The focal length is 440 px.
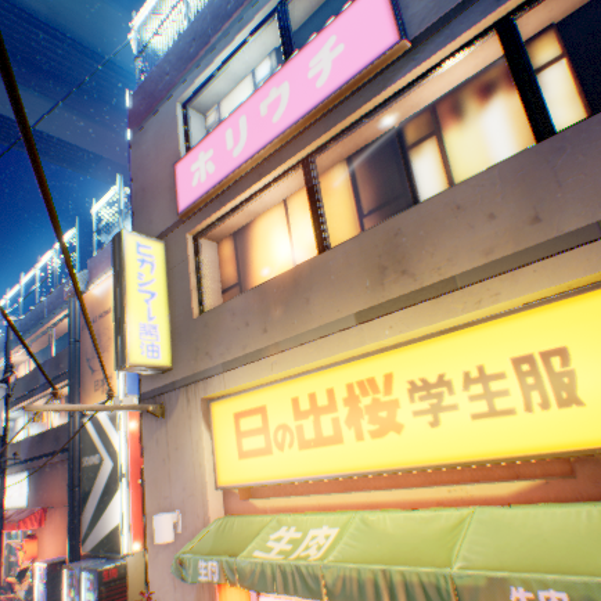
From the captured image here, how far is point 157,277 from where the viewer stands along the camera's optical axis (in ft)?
26.5

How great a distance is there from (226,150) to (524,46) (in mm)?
4309

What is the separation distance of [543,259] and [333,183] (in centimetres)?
343

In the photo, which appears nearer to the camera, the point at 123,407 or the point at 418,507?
the point at 418,507

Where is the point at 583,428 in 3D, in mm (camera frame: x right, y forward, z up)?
(2393, 3847, -1103)

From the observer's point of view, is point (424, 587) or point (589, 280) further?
point (589, 280)

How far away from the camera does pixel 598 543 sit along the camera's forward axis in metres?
3.29

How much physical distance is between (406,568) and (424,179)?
14.5 ft

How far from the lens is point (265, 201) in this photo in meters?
7.50

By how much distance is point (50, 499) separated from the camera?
16781 mm

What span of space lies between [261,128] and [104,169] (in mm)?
28757

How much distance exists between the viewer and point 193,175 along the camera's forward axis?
8.00 metres

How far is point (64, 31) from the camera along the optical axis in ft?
67.5

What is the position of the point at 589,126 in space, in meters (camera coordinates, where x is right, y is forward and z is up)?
(2.53, 4.18, 1.51)

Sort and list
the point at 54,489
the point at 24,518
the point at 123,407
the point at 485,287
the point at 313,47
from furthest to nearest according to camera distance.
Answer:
the point at 54,489
the point at 24,518
the point at 123,407
the point at 313,47
the point at 485,287

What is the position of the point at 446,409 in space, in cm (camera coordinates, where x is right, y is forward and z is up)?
(150, 461, -114)

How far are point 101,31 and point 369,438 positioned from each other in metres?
23.4

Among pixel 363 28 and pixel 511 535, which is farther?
pixel 363 28

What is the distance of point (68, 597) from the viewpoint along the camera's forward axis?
1258cm

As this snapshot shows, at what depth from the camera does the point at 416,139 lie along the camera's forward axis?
6.04 meters

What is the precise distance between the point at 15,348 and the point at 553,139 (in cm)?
2418

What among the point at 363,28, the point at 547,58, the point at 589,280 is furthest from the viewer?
the point at 363,28

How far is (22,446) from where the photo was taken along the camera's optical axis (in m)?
18.8
